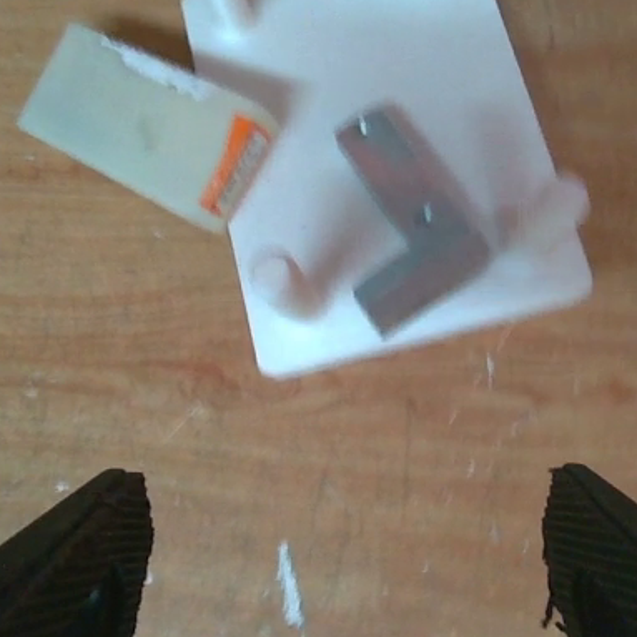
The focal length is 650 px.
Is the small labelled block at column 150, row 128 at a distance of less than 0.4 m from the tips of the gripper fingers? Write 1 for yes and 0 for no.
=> 1
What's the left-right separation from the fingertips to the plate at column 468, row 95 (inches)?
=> 1.7 in to the right, more or less.
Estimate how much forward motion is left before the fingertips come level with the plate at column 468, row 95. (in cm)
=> Roughly 17.6 cm.
